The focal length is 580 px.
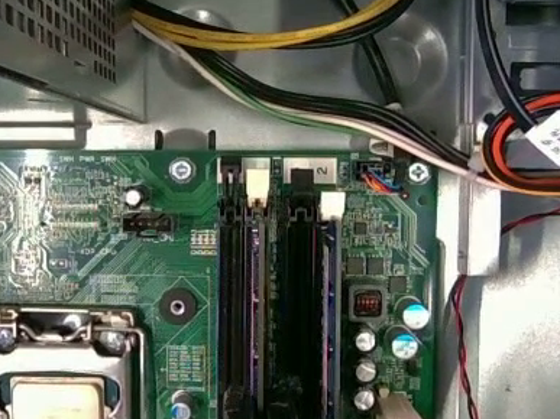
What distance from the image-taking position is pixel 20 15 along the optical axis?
85 millimetres

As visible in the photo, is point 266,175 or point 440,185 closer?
point 266,175

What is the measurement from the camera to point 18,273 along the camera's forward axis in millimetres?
177

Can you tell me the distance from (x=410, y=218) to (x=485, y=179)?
2.5 centimetres

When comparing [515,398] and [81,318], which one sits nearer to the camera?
[81,318]

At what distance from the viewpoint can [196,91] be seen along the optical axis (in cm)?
18.5

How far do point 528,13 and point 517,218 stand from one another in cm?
6.5

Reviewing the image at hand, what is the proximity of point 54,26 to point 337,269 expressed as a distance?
0.312ft

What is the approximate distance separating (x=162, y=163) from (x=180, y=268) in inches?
1.31

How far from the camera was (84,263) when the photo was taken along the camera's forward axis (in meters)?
0.178

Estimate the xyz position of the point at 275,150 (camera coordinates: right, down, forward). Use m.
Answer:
(-0.002, -0.018, 0.180)

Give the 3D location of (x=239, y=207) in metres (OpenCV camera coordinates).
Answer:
(-0.012, -0.001, 0.169)

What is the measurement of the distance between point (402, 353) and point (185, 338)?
0.218 ft

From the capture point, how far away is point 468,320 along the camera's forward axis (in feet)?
0.644

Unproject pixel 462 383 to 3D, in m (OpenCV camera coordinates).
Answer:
(0.058, 0.056, 0.191)

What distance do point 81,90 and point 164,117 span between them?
6.8 cm

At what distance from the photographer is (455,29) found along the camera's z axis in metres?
0.187

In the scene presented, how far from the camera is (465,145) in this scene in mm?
186

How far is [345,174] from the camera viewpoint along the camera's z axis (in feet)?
0.587

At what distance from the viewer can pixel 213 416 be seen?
181 millimetres
